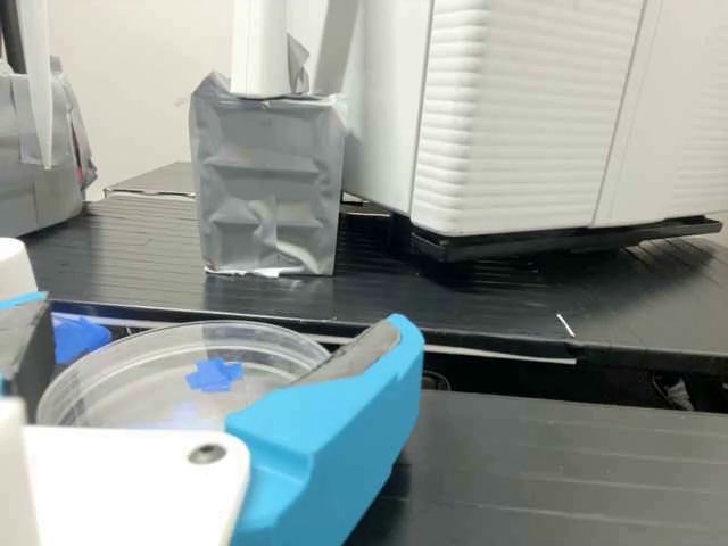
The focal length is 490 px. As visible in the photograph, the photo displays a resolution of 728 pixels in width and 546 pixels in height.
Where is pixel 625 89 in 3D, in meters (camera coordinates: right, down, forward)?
(0.163, -0.117, 0.320)

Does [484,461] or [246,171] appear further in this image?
[246,171]

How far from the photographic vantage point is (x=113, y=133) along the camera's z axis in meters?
0.844

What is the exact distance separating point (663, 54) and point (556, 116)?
3.65 inches

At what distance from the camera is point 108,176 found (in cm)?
86.6

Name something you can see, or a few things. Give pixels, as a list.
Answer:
- blue tape cross (213, 373)
- shallow clear dish (149, 404)

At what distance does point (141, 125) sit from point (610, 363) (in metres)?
0.822

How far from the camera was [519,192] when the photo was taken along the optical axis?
310mm

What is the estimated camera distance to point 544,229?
33.3cm

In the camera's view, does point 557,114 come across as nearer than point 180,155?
Yes

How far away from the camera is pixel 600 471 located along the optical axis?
0.168m

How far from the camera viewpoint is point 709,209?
414 millimetres

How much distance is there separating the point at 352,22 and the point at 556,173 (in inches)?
7.24

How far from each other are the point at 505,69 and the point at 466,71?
23 millimetres

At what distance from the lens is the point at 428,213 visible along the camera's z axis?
30.9 centimetres

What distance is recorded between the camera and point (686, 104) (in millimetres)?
352

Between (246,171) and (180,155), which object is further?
(180,155)

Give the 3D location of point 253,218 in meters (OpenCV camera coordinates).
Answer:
(-0.075, -0.035, 0.323)
